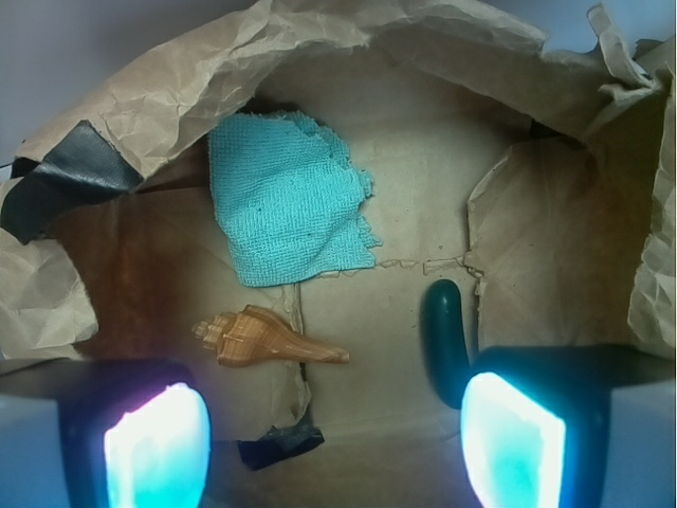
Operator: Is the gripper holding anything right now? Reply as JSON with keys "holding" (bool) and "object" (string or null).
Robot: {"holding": false, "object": null}
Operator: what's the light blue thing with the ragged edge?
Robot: a piece of cloth
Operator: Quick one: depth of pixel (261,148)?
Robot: 16.1 cm
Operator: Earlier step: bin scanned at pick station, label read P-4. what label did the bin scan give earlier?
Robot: The bin label read P-4.
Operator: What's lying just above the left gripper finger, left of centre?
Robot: It's a spiral seashell with a long tapered end.
